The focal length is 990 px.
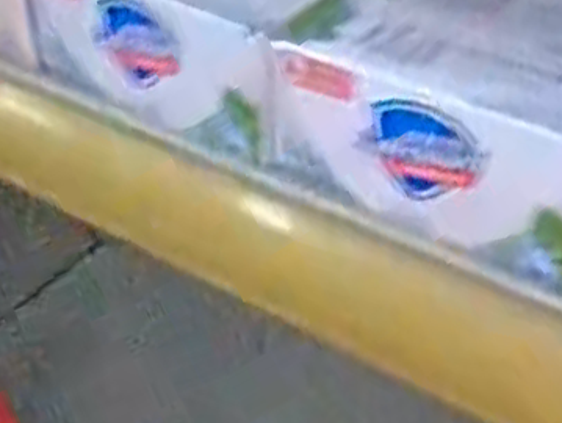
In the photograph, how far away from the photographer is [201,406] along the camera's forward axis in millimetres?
714

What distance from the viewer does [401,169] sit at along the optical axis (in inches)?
10.65

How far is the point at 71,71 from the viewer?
13.29 inches

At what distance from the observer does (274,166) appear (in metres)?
0.303

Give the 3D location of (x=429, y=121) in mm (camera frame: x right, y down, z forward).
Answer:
(39, -23, 257)

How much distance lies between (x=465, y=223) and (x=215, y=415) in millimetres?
476

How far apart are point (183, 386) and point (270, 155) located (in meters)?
0.444

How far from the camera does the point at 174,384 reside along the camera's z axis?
718mm

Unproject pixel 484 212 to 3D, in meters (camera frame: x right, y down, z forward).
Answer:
(0.054, 0.000, 0.262)

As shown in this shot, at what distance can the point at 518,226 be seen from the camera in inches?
10.19

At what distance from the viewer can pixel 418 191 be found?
272 millimetres

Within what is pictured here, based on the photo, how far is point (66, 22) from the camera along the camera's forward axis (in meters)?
0.322

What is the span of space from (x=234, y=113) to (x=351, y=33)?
0.047m

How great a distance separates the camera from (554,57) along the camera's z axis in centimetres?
26.8

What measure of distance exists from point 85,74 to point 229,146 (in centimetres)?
6.3

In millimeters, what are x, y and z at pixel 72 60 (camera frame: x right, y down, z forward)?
(-70, -51, 333)

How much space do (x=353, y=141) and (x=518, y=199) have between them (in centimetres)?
5.1
